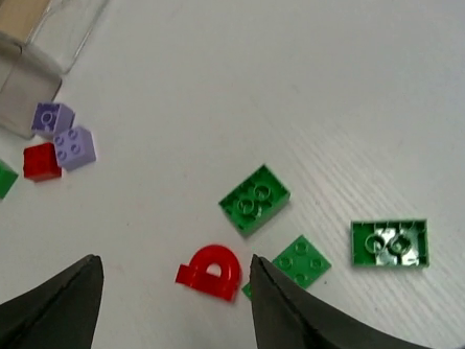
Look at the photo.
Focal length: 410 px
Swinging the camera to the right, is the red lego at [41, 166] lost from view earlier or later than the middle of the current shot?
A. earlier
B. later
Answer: A
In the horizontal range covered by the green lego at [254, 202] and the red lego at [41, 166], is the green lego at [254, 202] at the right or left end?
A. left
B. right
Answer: B
